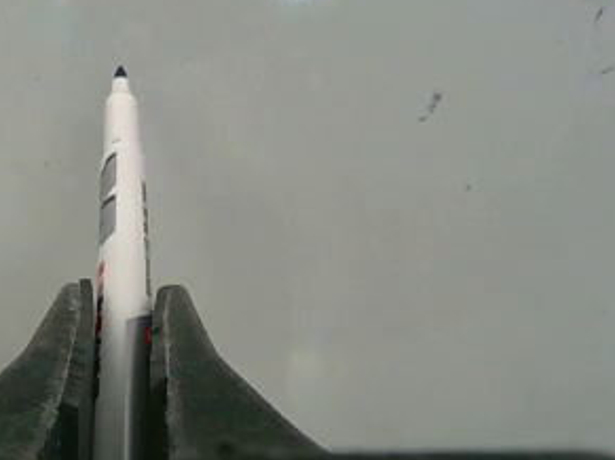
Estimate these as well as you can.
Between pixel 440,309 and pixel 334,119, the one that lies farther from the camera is pixel 440,309.
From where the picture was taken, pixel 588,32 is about 230 mm away.
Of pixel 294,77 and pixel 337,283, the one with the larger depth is pixel 337,283.
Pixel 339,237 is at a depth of 248 mm.
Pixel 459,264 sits 259 mm from the camera.
